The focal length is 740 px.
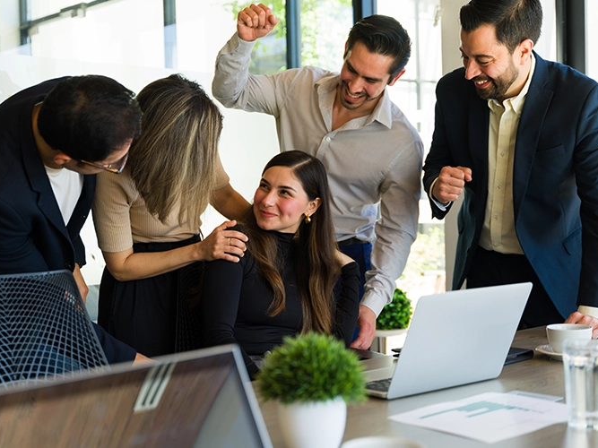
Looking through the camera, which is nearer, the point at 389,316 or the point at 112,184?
the point at 112,184

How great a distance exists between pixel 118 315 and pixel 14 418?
1476 millimetres

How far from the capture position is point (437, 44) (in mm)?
4369

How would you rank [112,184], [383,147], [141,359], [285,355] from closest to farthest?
1. [285,355]
2. [141,359]
3. [112,184]
4. [383,147]

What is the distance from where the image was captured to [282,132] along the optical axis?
282cm

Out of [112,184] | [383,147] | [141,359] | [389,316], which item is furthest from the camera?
[389,316]

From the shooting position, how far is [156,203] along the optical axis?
2.16 m

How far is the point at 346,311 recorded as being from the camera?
2.38m

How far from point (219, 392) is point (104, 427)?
0.44ft

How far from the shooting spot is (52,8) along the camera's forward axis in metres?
3.22

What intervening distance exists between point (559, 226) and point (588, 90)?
419 mm

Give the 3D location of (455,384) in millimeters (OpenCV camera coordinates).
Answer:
(313, 321, 1479)

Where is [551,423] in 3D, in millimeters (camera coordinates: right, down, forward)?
(416, 328, 1219)

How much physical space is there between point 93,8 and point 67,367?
85.3 inches

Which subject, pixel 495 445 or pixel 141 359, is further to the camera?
pixel 141 359

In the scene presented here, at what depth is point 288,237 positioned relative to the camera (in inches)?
95.3

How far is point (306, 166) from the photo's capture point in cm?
243

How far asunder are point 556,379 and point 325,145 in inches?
53.4

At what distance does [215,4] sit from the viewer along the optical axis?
3783 millimetres

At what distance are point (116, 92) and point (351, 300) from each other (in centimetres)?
106

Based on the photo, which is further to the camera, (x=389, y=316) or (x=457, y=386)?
(x=389, y=316)

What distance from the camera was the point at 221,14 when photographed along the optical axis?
3.79 m

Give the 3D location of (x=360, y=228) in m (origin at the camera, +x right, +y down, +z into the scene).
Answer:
(0.23, 0.02, 2.77)
